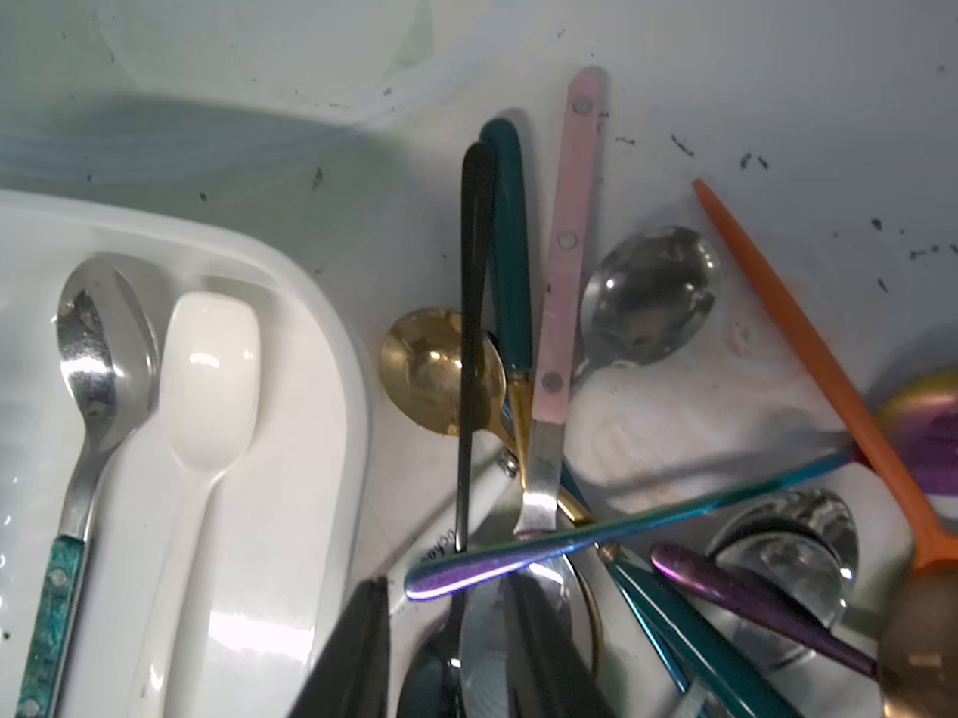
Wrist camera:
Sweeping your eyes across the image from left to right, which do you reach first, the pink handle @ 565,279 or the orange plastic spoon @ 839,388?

the pink handle

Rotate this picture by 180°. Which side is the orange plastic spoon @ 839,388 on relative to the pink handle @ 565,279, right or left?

left

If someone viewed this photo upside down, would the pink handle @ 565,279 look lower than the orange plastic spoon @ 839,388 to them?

yes

